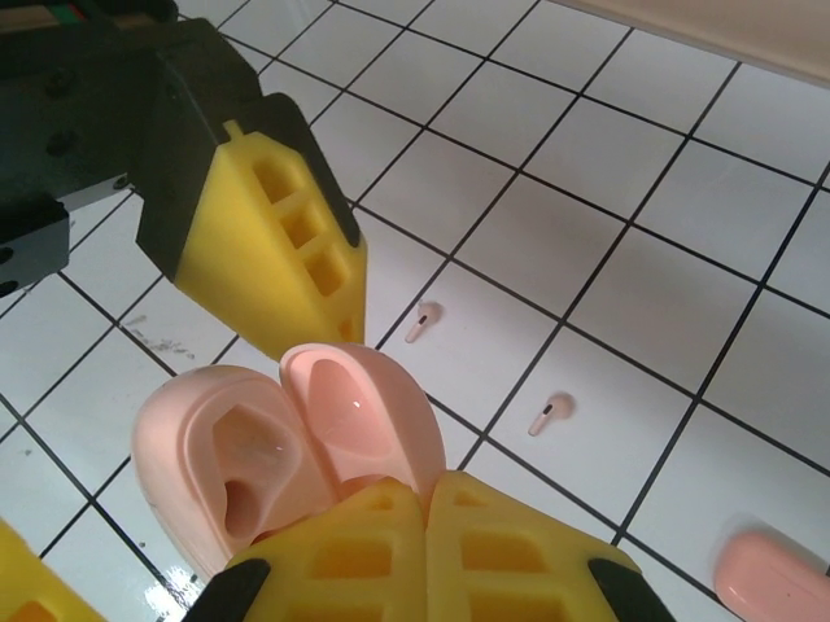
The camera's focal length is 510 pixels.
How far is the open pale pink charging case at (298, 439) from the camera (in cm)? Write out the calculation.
Physical size ≈ 5.1 cm
Opposite edges: (145, 494), (424, 396)
Size in pixels = √((424 - 145)² + (494 - 396)²) = 296 px
Depth = focal length · physical size / size in pixels = 510 · 5.1 / 296 = 8.8 cm
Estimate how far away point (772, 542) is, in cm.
28.3
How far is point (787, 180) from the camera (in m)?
0.389
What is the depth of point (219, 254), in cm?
12.8
